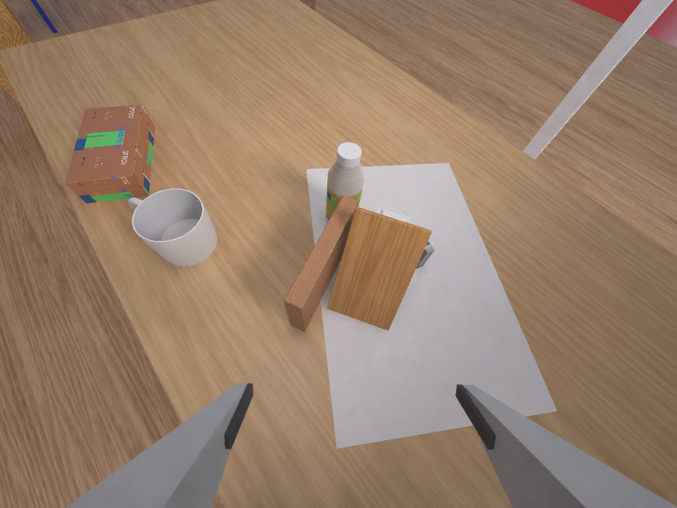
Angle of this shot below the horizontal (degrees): 61
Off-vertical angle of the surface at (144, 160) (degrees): 0
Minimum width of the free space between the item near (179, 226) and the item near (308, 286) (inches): 6
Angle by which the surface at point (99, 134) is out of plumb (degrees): 90
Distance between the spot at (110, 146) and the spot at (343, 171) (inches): 15
